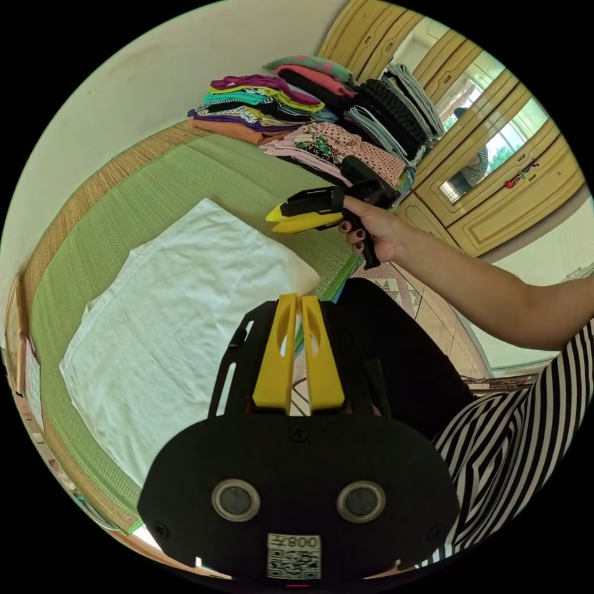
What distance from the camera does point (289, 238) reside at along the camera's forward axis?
0.536 meters

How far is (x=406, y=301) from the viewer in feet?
4.994

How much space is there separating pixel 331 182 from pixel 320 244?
0.373 m

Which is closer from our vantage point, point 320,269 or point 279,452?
point 279,452

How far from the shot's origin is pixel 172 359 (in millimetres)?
370

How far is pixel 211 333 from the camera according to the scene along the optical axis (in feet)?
1.357

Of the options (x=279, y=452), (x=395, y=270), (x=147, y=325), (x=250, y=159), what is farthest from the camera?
(x=395, y=270)

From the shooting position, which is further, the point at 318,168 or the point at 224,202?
the point at 318,168

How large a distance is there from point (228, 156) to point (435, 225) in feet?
6.079

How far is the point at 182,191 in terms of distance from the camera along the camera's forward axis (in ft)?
1.599

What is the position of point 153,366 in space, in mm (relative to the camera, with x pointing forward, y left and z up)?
(348, 390, -176)

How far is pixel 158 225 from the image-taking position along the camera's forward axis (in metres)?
0.439

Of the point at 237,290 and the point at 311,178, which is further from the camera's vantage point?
the point at 311,178

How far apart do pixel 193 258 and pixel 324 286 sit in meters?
0.399

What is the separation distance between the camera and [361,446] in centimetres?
4.2

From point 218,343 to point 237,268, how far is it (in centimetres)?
20.8

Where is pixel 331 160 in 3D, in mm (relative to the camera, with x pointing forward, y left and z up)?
(611, -148, 618)

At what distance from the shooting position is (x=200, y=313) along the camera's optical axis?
418 mm

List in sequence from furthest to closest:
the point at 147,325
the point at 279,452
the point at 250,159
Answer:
the point at 250,159 → the point at 147,325 → the point at 279,452

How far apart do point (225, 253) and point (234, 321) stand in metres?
0.198

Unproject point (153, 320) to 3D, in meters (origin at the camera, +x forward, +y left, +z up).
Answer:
(0.378, 0.401, -0.053)

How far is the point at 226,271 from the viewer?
17.95 inches

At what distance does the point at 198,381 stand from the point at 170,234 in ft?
1.467
